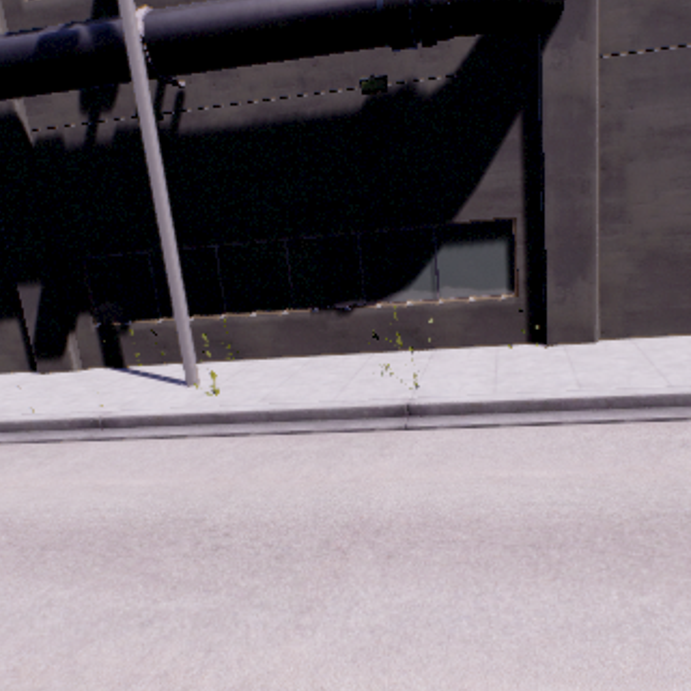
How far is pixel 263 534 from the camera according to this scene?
6.88 metres

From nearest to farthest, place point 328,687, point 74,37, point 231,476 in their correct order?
point 328,687, point 231,476, point 74,37

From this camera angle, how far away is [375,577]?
5771mm

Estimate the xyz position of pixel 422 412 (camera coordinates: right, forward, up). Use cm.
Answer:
(116, 1005, -103)

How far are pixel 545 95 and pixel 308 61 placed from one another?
14.3 ft

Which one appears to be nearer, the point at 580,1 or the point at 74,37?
the point at 580,1

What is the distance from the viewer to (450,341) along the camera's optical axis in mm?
13755

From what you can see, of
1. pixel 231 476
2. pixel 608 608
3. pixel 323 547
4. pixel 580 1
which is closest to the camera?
pixel 608 608

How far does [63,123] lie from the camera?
14668 mm

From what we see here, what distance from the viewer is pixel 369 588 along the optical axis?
5.61 m

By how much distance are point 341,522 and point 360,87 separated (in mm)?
8948

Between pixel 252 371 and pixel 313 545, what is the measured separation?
7389mm

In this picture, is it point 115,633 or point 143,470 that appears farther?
point 143,470

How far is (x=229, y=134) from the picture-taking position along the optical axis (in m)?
14.0

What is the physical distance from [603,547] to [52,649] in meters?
4.64

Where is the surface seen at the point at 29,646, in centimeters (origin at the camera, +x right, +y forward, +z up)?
(-249, 535, -240)

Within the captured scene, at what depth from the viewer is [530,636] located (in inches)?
185

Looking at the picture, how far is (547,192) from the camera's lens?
41.4ft

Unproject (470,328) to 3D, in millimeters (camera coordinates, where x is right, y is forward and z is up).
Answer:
(2501, 13614, 270)

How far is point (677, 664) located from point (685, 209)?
33.1ft

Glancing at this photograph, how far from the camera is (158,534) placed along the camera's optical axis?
7.17m

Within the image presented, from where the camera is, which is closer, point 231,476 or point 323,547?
point 323,547

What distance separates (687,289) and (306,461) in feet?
26.8
